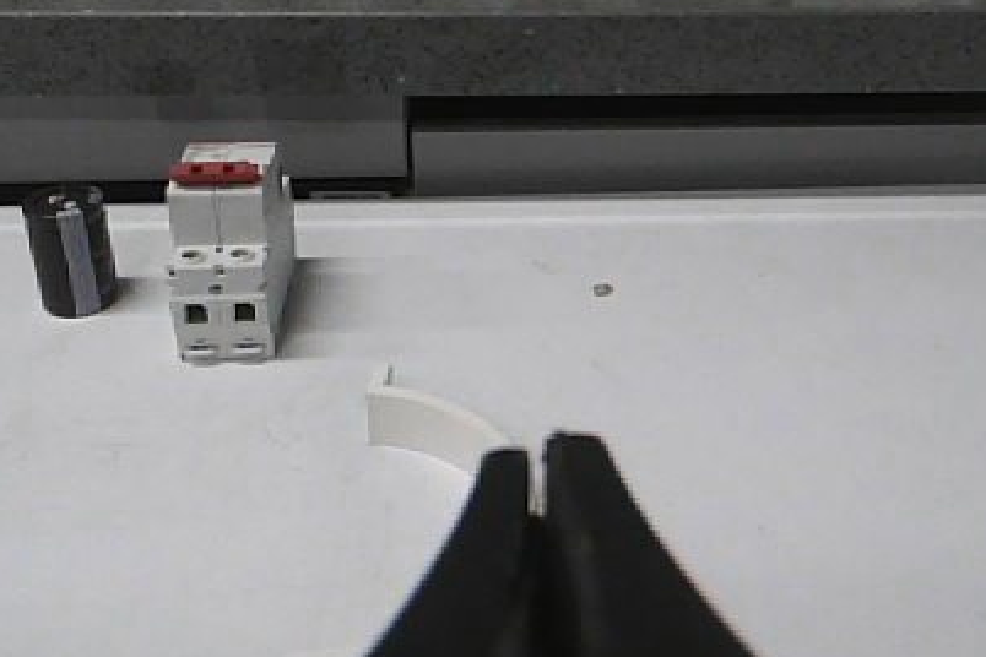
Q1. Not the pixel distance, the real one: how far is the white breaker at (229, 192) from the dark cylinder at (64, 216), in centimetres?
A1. Close to 8cm.

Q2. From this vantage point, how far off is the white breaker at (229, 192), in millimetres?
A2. The camera is 436mm from the white breaker at (229, 192).

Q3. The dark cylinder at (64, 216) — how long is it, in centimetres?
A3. It's 5cm long.

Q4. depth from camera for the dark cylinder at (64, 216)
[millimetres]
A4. It's about 465mm away.

